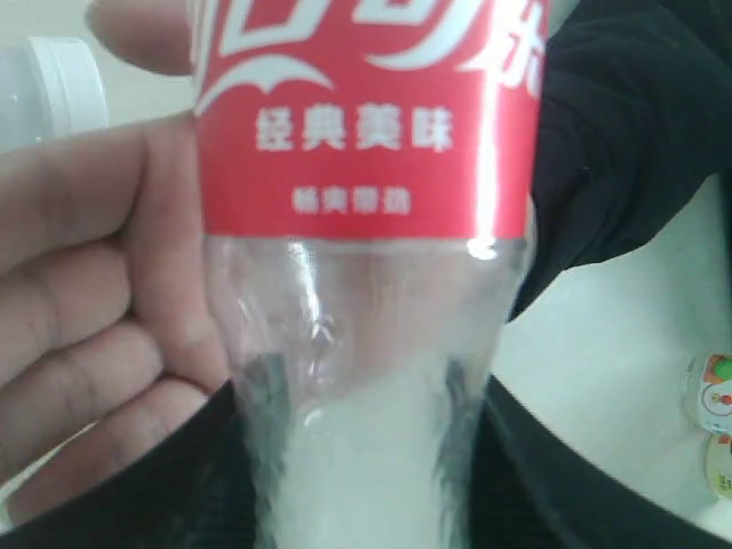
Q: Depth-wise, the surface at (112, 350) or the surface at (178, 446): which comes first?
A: surface at (178, 446)
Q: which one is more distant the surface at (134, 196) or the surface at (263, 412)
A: surface at (134, 196)
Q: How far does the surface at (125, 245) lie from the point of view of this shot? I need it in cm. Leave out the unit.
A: 12.0
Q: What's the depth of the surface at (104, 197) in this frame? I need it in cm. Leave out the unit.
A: 11.1
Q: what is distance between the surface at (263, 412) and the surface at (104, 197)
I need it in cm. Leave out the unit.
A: 5.6
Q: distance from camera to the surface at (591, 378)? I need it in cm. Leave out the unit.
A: 40.5
